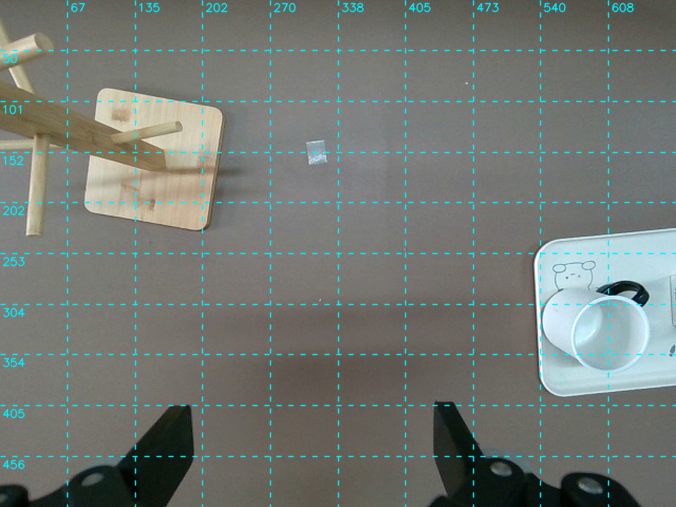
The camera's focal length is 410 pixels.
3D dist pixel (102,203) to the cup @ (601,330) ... 26.9 inches.
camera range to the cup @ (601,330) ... 21.7 inches.
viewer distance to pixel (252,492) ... 22.5 inches.
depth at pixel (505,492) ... 3.7 inches.
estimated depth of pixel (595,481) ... 3.7 inches.
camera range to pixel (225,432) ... 22.2 inches.
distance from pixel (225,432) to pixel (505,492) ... 21.3 inches.
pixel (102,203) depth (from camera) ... 20.7 inches.
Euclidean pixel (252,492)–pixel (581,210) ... 23.5 inches.
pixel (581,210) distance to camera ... 21.6 inches.
